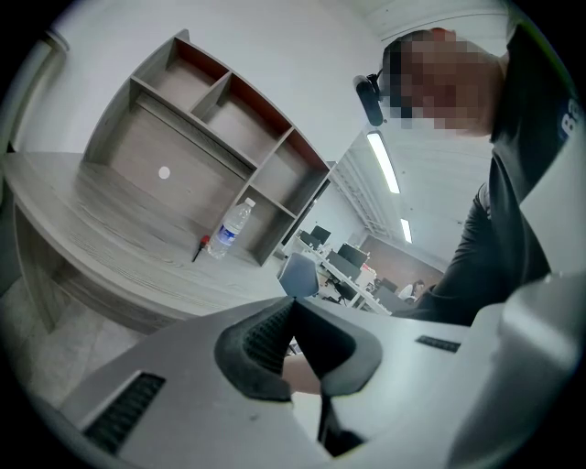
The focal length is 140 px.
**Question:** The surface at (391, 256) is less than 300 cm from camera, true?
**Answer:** Nope.

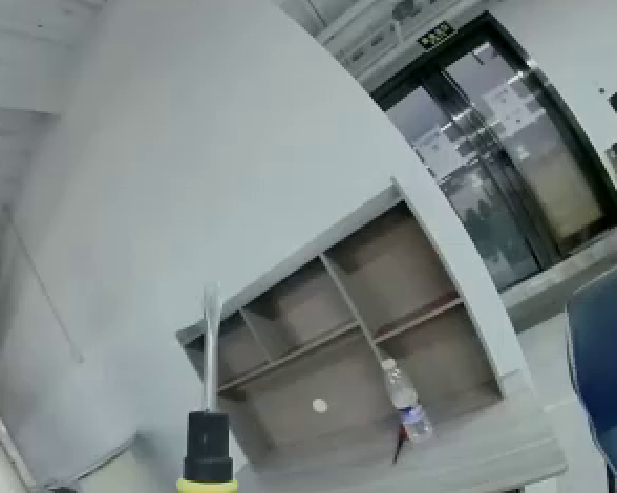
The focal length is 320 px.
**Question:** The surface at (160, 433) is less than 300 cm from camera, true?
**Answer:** Yep.

